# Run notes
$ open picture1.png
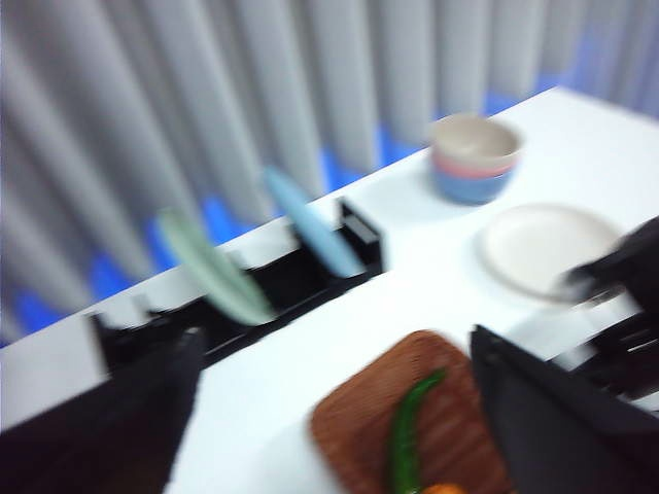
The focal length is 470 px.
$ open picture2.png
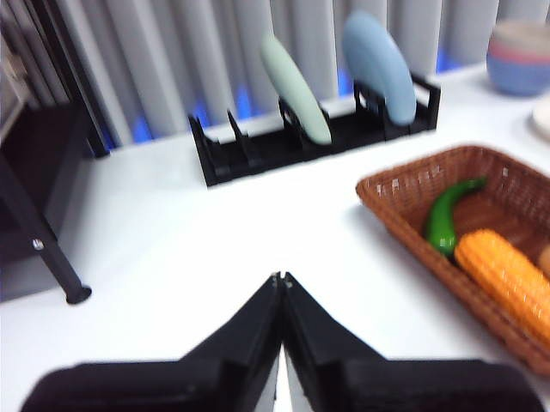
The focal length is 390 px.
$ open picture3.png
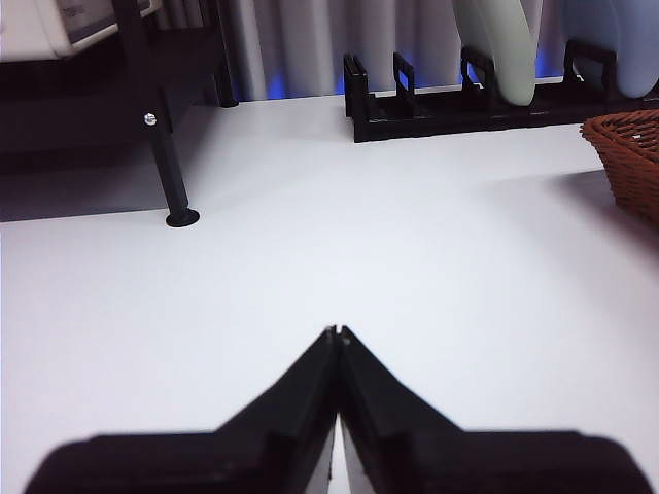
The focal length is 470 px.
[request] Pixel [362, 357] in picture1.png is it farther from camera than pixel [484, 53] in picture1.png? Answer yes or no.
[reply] no
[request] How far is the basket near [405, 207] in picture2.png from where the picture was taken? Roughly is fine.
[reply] Depth: 49 centimetres.
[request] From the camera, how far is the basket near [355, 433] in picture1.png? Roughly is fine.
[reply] Roughly 53 centimetres from the viewpoint.
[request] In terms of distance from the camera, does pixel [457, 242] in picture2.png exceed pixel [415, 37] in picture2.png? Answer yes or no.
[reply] no
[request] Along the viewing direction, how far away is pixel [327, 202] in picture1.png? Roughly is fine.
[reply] 88 centimetres, roughly.
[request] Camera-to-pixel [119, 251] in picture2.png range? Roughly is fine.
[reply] Close to 52 centimetres.
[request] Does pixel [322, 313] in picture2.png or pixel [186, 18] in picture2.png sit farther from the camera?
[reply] Pixel [186, 18] in picture2.png is further.
